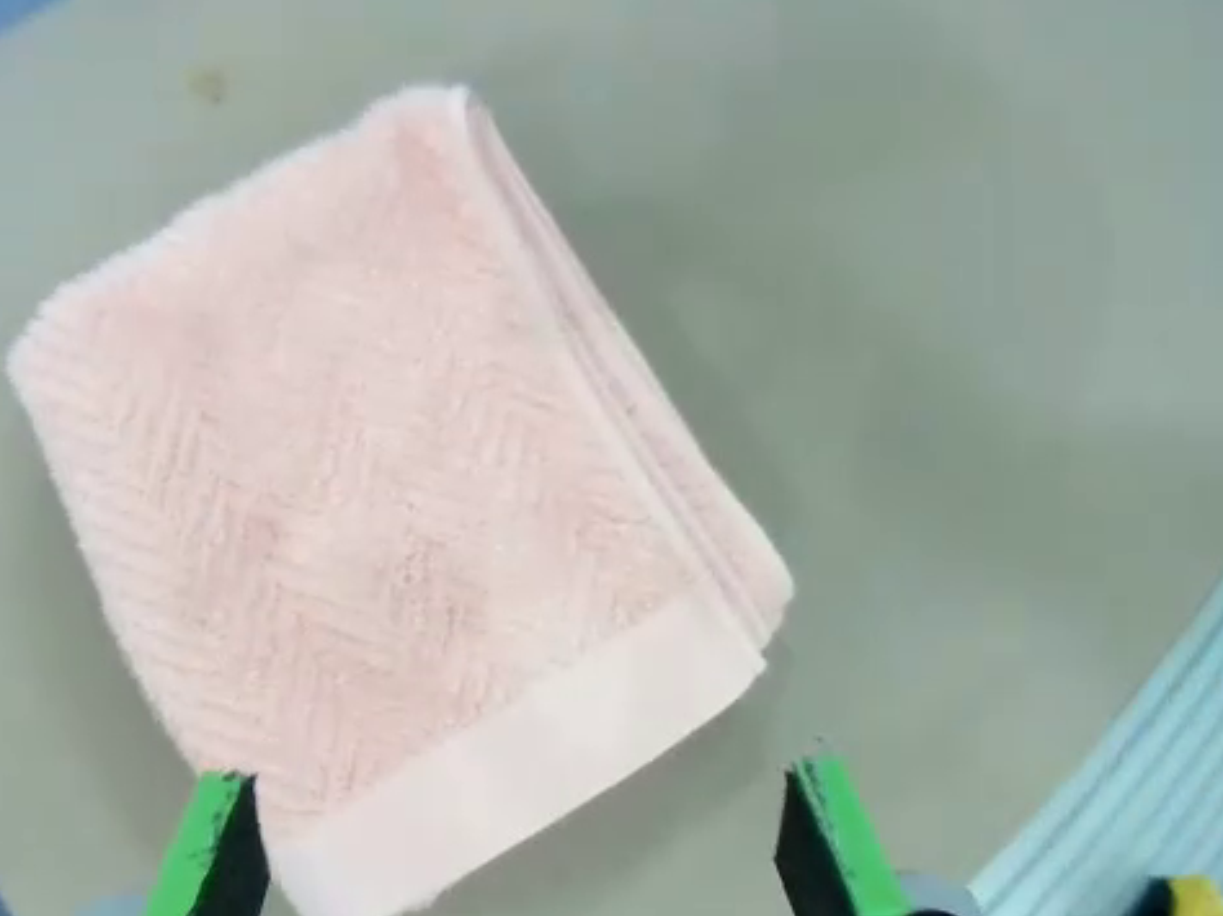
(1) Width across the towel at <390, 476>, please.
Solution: About 20.8 cm across.
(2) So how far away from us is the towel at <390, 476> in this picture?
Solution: It's 31.0 cm away.
